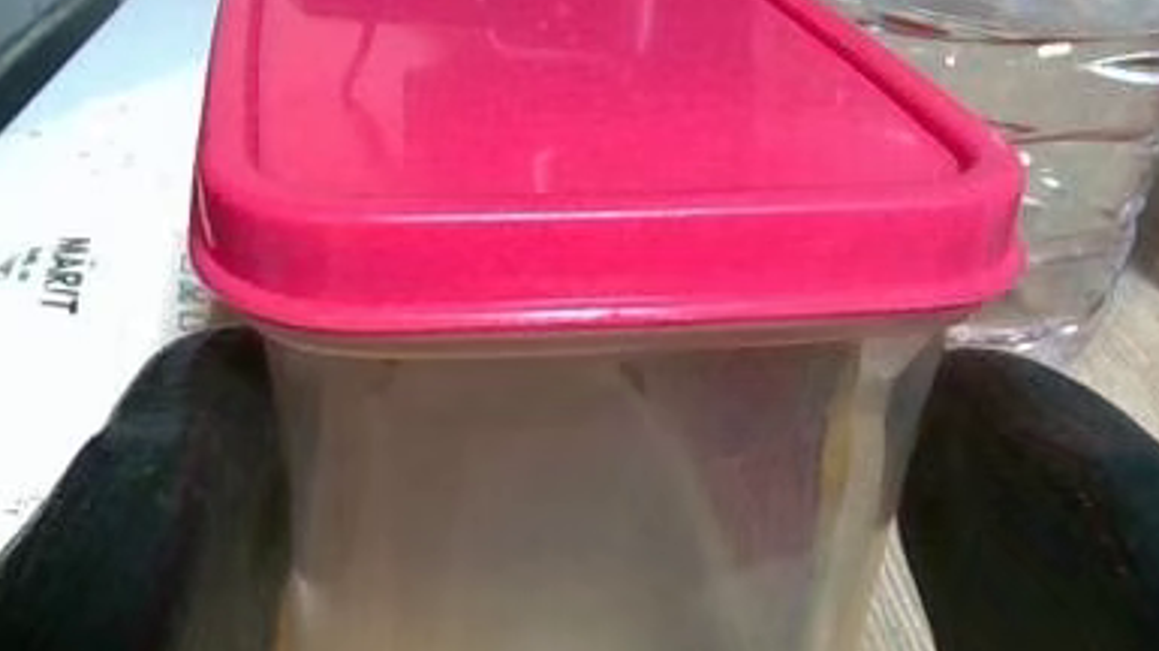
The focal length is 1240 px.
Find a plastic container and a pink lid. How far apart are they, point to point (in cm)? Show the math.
Plastic container: pixel (603, 242), depth ~ 8.6 cm
Pink lid: pixel (483, 125), depth ~ 10.1 cm
Difference across the image ~ 1.3 cm
Depth difference = 10.1 - 8.6 = 1.5 cm
Straight-line distance = sqrt(difference across the image**2 + depth difference**2) = sqrt(1.3**2 + 1.5**2) = 2.0 cm
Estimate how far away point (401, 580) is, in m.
0.103
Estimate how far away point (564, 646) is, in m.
0.110
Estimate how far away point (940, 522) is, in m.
0.100
